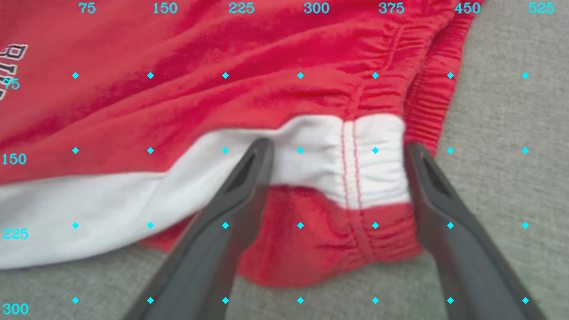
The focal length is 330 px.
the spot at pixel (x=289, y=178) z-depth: 10cm
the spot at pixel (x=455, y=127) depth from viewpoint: 11cm
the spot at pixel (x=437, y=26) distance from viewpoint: 12cm
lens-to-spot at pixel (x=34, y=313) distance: 11cm
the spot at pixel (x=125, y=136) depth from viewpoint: 13cm
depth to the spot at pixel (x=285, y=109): 11cm
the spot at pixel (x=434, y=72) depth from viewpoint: 12cm
